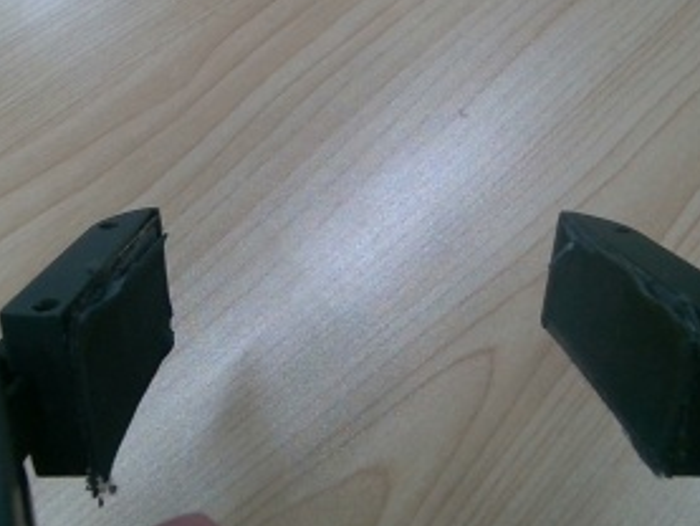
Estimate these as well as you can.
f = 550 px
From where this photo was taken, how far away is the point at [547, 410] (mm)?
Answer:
136 mm
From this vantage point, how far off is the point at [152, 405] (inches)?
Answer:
5.3 in
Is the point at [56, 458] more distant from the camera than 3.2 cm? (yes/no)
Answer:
yes
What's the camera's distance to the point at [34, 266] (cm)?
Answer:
14.8 cm
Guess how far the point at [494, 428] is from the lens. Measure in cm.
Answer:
13.5 cm
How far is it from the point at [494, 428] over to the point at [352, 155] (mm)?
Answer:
84 mm
